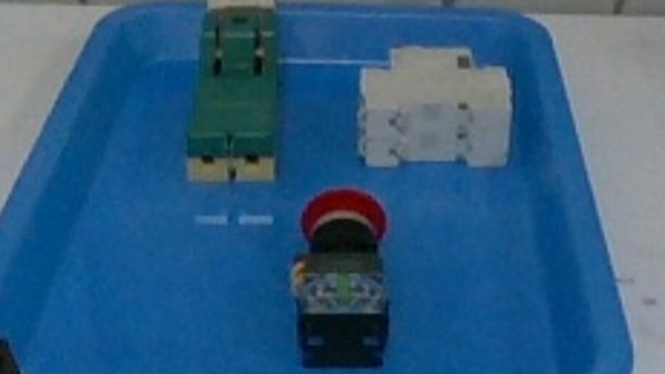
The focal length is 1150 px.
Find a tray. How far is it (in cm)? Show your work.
Pixel: (122, 274)
Opposite edges: (8, 202), (601, 222)
Span in the image = √((601 - 8)² + (222 - 202)²) = 593 px
Real span ≈ 26.2 cm
Depth = focal length × real span / span in the image = 1150 × 26.2 / 593 = 50.8 cm
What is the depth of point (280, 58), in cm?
68.6
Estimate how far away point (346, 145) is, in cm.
61.3
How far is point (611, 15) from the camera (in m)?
0.75
